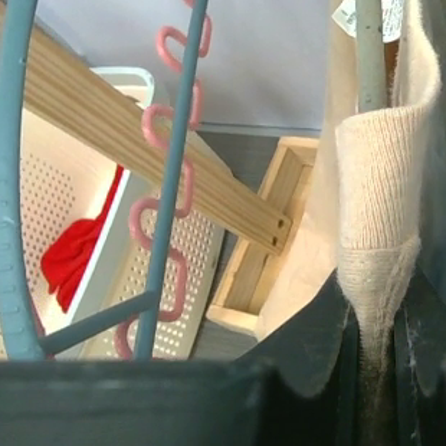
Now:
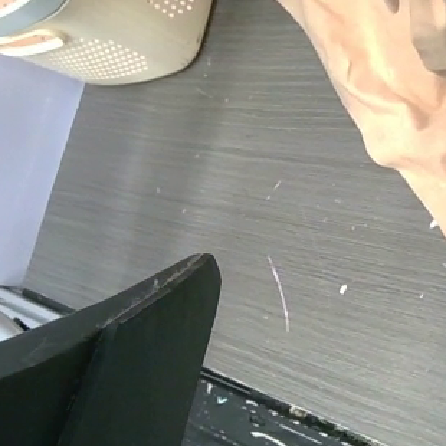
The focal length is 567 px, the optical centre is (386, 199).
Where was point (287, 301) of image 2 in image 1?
out of view
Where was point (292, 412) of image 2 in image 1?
out of view
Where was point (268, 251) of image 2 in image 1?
out of view
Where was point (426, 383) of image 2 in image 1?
out of view
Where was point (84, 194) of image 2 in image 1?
out of view
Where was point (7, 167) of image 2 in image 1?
out of view
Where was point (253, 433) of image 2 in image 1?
out of view
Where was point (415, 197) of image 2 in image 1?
out of view
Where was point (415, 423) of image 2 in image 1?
out of view
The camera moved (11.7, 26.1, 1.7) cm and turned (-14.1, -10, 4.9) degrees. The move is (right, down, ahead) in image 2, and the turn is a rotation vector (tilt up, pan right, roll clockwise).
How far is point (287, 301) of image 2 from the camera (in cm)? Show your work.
Match in image 1: out of view, so can't triangulate
Estimated depth ≈ 55.0 cm
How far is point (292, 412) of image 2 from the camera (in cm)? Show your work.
Match in image 1: out of view, so can't triangulate
Estimated depth ≈ 52.1 cm
